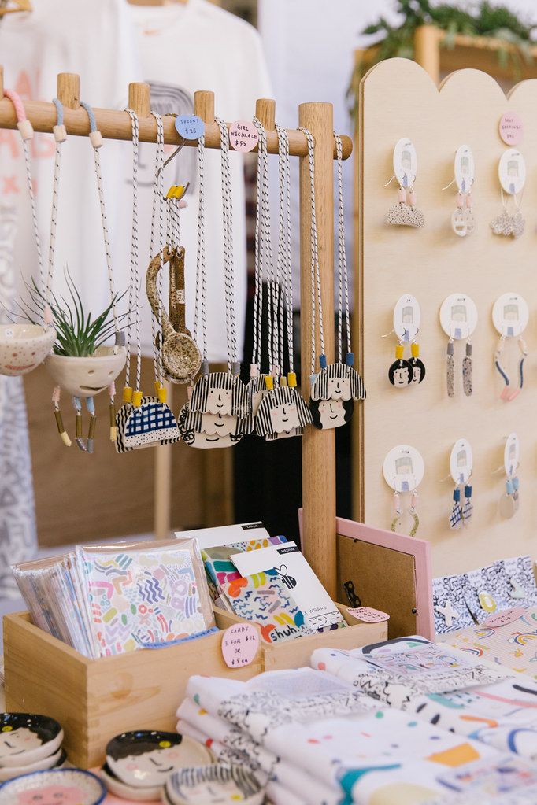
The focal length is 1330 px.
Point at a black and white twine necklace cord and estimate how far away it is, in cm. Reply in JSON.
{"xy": [133, 275], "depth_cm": 150.1}
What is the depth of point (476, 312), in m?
1.761
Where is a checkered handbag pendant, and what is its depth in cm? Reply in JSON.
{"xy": [145, 425], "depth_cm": 149.2}
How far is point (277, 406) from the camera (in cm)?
155.5
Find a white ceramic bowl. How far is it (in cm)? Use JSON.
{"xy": [87, 371], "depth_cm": 143.6}
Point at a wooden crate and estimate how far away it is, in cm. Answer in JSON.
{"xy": [312, 642], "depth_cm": 146.0}
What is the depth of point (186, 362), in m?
1.495
